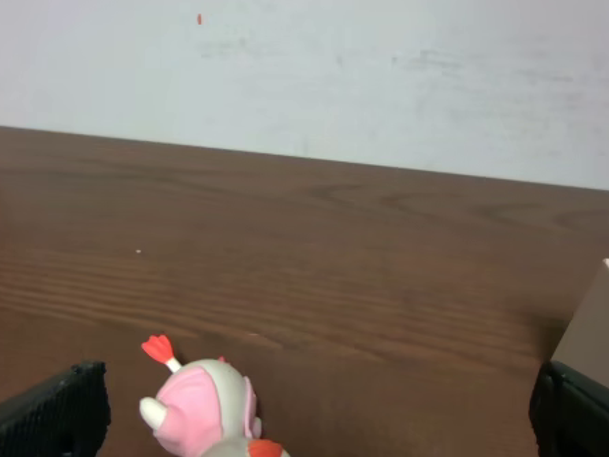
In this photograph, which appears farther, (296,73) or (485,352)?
(296,73)

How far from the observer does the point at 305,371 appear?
1.003ft

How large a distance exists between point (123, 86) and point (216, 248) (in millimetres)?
307

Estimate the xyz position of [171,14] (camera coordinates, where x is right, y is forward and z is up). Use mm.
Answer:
(-160, 537, 258)

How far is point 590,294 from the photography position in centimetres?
27.1

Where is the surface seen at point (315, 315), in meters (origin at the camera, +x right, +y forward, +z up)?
(0.009, 0.354, -0.069)

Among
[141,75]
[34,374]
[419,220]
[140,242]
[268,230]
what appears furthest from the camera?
[141,75]

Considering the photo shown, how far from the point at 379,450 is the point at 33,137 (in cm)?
60.4

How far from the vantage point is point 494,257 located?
1.442ft

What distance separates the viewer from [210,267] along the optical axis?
397mm

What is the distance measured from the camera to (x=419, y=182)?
0.57 meters

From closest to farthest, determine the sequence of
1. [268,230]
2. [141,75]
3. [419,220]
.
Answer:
[268,230]
[419,220]
[141,75]

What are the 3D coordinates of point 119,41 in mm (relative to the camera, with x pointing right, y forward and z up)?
(-232, 560, 235)

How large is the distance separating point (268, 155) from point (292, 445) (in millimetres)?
420

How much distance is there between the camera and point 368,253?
0.43m

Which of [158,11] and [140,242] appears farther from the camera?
[158,11]

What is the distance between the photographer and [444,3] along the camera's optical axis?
19.59 inches

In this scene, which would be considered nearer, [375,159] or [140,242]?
[140,242]

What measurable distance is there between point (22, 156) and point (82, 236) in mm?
223

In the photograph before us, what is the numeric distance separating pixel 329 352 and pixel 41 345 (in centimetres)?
20.0

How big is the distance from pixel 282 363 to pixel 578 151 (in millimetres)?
490

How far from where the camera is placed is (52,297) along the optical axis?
35.0cm

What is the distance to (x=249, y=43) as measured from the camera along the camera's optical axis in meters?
0.54
